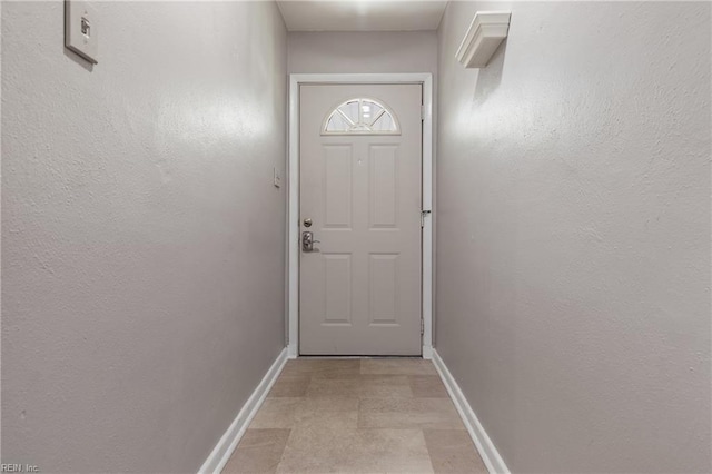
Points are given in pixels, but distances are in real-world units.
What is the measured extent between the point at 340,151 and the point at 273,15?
98cm

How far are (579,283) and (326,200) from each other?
88.7 inches

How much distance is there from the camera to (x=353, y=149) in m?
3.09

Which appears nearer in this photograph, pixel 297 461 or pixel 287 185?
pixel 297 461

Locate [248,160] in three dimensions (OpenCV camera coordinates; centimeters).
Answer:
(-53, -38, 206)

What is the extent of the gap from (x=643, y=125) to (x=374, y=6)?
2396mm

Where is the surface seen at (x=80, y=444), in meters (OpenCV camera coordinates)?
(-0.56, 0.42, 0.85)

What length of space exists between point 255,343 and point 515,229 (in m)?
1.45

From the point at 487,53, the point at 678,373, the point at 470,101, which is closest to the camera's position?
the point at 678,373

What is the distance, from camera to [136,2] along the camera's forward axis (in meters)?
1.03

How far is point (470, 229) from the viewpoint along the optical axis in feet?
6.82

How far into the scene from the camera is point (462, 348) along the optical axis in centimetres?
220

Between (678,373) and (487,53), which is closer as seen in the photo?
(678,373)

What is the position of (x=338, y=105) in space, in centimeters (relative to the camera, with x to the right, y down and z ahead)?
(-13, -98, 311)

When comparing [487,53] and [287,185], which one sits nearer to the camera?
[487,53]

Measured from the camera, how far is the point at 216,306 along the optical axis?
1614 mm

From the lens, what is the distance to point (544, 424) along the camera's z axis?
1.21 m

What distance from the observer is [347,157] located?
309cm

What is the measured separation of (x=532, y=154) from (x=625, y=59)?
0.48 meters

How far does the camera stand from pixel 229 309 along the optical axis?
1.78 m

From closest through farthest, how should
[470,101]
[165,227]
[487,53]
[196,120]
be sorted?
1. [165,227]
2. [196,120]
3. [487,53]
4. [470,101]

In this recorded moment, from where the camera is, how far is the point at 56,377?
0.78m

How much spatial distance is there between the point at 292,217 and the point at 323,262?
40 cm
